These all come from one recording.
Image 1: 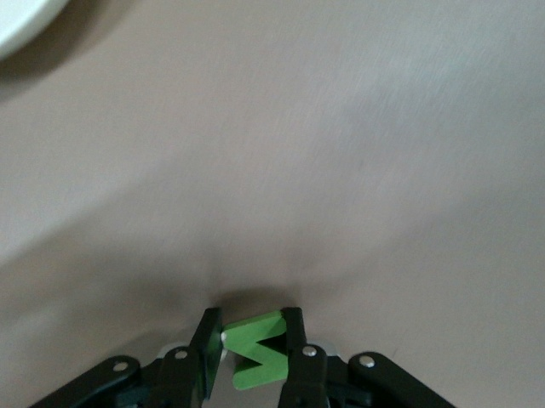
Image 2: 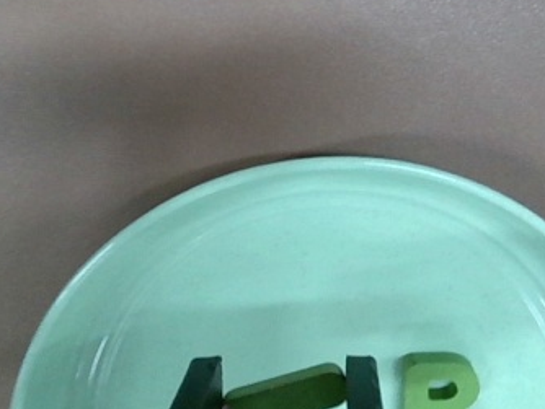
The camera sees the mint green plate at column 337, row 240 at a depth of 198 mm.
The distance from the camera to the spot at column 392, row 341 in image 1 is 155 mm.
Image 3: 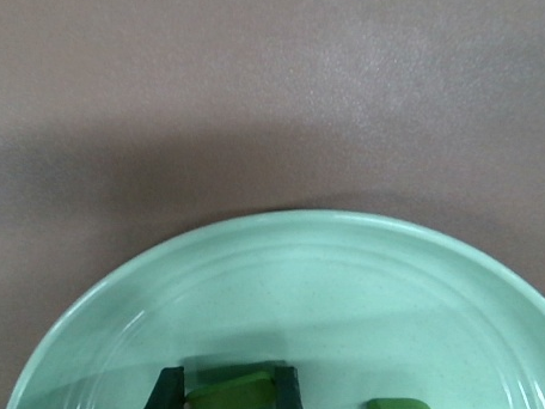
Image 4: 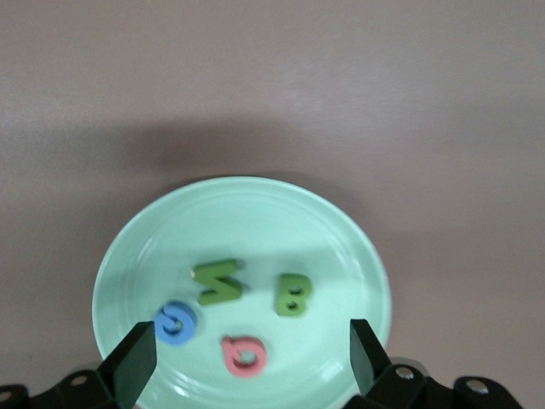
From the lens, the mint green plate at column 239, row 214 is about 222 mm away.
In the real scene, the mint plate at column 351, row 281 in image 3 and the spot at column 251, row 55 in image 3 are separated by 79 mm, point to point.
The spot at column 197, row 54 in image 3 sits 144 mm from the camera.
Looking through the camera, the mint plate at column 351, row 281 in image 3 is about 151 mm away.
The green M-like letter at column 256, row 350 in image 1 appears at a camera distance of 149 mm.
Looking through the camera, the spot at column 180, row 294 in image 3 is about 150 mm away.
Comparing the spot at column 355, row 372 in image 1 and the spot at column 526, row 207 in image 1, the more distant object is the spot at column 526, row 207 in image 1.
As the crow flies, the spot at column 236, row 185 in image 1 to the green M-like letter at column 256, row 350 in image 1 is 76 mm.
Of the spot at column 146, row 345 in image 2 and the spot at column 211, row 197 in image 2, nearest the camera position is the spot at column 211, row 197 in image 2.
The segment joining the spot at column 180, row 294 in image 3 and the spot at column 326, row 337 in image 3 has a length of 51 mm.
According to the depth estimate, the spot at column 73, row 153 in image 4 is 213 mm from the camera.
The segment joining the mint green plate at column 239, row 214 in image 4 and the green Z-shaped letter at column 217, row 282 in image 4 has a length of 50 mm.
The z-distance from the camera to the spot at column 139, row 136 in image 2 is 197 mm.
